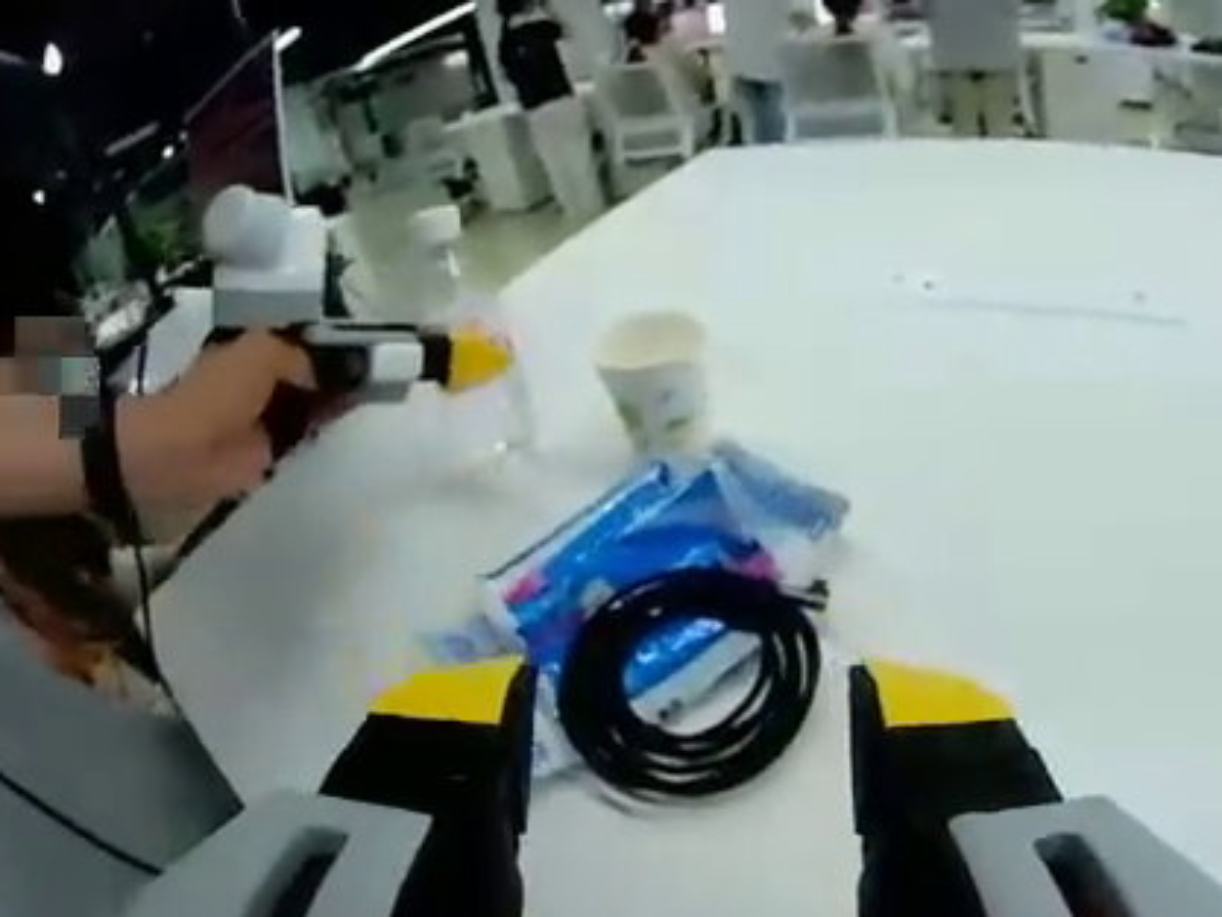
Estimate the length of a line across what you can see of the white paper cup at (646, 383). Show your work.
True size ~ 5.9 cm
Opposite edges: (606, 385), (705, 381)
Size in the image = sqrt((705 - 606)**2 + (385 - 381)**2) = 99 px
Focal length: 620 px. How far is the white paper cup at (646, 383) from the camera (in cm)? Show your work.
Distance from the camera = focal length * true size / size in the image = 620 * 5.9 / 99 = 36.9 cm
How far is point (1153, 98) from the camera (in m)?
2.273
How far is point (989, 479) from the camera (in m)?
0.322
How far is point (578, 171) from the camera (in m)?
3.550
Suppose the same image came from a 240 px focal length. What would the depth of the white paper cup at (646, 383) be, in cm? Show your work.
Distance from the camera = focal length * true size / size in the image = 240 * 5.9 / 99 = 14.3 cm
